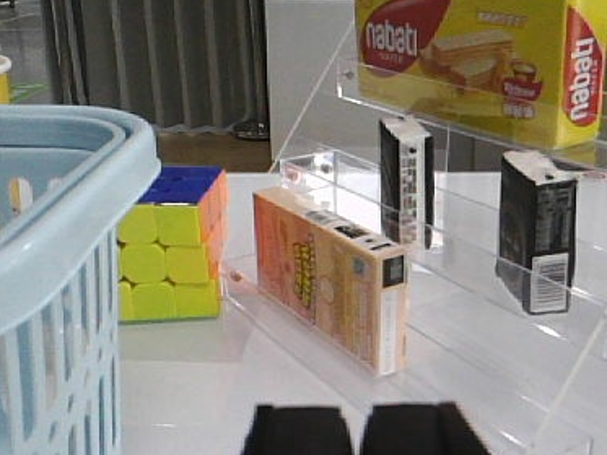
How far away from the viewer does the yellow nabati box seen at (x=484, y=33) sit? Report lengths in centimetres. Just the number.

47.6

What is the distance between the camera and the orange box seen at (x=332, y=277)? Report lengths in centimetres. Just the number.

51.2

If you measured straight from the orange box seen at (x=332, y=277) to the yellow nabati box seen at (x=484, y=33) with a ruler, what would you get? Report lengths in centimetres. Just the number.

17.6

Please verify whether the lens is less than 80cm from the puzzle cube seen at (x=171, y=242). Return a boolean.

true

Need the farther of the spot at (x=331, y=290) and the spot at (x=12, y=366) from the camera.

spot at (x=331, y=290)

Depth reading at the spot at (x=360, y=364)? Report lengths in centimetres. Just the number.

51.1

